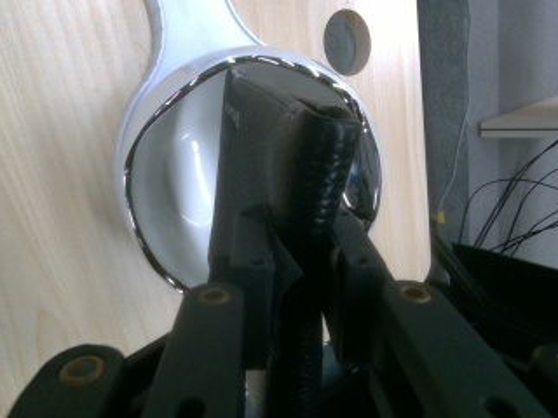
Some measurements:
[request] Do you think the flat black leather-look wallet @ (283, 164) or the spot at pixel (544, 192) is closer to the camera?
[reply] the flat black leather-look wallet @ (283, 164)
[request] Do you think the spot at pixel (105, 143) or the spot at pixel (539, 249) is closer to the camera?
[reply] the spot at pixel (105, 143)
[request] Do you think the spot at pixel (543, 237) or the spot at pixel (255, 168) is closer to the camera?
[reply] the spot at pixel (255, 168)
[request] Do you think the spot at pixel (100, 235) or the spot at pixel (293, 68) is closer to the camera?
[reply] the spot at pixel (293, 68)
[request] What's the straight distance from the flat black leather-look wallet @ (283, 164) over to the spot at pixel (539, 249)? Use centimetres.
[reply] 213.7 cm
